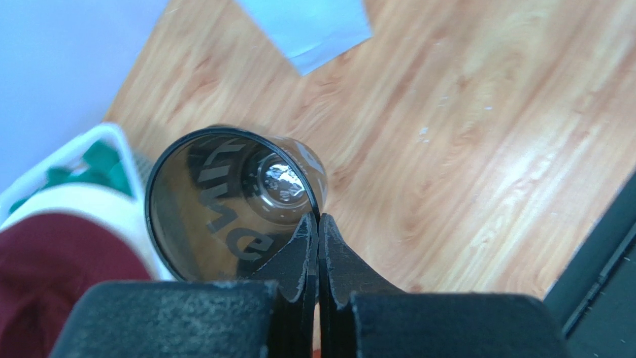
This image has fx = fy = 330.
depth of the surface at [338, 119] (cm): 45.7
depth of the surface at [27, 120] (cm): 49.5
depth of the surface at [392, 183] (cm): 42.5
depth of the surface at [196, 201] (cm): 17.4
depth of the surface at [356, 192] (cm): 43.7
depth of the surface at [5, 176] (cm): 51.0
